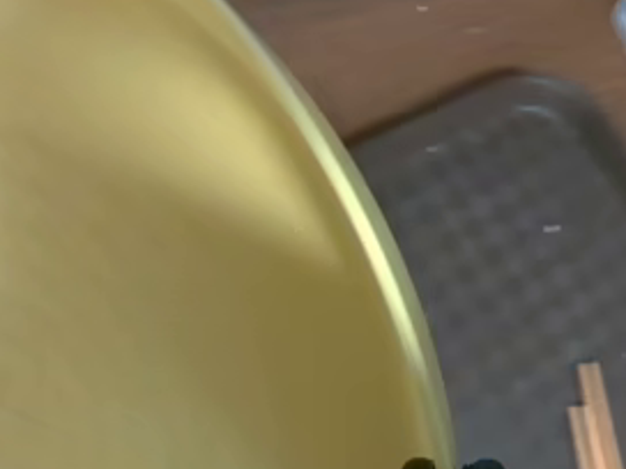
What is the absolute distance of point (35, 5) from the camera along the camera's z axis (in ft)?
0.44

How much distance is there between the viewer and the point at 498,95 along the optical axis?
40.0 centimetres

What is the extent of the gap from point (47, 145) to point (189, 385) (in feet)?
0.16

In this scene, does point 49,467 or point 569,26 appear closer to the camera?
point 49,467

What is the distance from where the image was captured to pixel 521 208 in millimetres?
384

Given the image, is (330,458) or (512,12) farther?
(512,12)

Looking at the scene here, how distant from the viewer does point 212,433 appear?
13.4cm

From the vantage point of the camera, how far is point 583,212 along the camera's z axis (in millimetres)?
387

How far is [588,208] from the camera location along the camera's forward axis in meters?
0.39

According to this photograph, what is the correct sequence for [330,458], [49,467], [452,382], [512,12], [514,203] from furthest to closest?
[512,12], [514,203], [452,382], [49,467], [330,458]

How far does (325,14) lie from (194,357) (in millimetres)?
315

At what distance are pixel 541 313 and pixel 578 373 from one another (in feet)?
0.12

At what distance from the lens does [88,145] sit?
13.7 centimetres

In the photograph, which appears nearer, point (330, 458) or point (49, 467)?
point (330, 458)

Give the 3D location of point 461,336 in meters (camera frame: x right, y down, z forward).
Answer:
(0.073, 0.050, 0.360)

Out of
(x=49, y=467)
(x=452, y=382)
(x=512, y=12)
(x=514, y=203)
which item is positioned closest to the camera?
(x=49, y=467)

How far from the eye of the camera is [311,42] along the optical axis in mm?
407

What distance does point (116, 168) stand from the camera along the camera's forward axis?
0.14 meters

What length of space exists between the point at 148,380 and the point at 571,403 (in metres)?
0.27

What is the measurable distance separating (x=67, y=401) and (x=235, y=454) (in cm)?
3.4

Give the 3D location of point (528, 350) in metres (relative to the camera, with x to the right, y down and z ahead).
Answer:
(0.107, 0.058, 0.360)

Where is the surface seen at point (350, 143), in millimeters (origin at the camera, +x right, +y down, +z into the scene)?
(21, -47, 391)
